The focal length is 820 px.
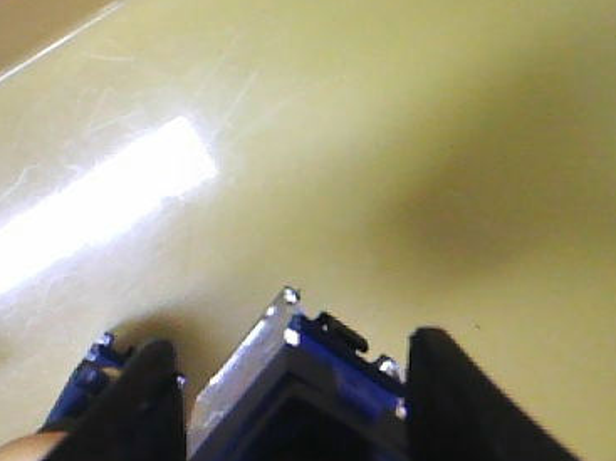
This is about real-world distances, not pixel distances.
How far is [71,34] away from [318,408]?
165 millimetres

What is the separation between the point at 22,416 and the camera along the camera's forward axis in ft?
0.861

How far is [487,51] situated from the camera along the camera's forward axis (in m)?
0.244

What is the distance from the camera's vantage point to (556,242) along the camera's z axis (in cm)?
25.2

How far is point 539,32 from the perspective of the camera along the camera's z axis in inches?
9.54

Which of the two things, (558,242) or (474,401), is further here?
(558,242)

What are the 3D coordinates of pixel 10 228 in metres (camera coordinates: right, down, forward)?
(-0.092, -0.001, 0.254)

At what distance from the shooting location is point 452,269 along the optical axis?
0.254 meters

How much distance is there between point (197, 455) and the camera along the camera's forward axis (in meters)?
0.124

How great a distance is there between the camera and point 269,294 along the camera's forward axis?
0.256 metres

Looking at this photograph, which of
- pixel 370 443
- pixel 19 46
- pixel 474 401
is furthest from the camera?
pixel 19 46

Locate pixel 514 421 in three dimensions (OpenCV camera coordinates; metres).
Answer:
(0.022, 0.020, 0.089)

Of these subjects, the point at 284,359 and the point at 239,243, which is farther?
the point at 239,243

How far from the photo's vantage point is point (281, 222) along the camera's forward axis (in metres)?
0.252

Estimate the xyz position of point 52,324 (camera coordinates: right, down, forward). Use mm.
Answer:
(-79, 29, 258)

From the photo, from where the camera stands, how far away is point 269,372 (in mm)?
129

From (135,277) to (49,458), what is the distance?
174 millimetres

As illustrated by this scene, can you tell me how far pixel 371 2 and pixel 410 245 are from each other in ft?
0.243

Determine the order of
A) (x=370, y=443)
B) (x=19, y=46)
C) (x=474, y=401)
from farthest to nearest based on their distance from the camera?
(x=19, y=46), (x=370, y=443), (x=474, y=401)

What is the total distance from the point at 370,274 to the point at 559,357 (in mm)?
63

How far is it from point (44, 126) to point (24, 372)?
0.254ft

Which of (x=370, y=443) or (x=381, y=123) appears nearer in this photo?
(x=370, y=443)

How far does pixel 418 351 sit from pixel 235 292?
151 millimetres
